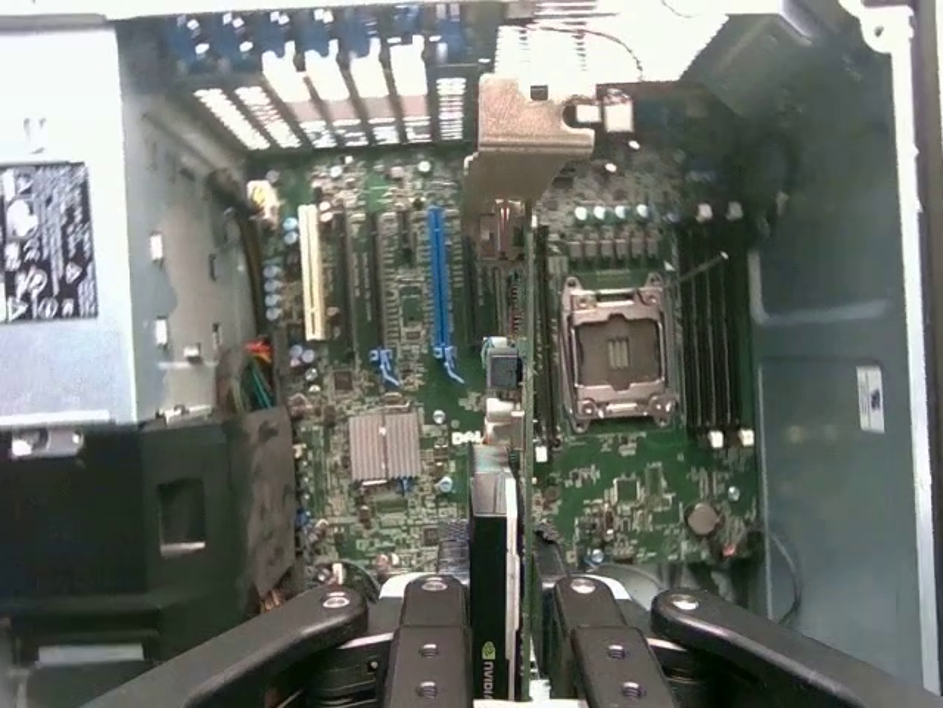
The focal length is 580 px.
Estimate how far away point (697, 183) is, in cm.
38.6
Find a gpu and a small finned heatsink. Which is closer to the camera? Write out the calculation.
Gpu: at (497, 547), depth ≈ 12.4 cm
Small finned heatsink: at (385, 447), depth ≈ 37.7 cm
Comparison: 12.4 < 37.7
Closer to the camera: gpu
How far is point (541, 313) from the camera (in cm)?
38.2
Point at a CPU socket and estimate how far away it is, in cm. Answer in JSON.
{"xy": [618, 356], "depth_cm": 38.4}
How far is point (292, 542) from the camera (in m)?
0.35
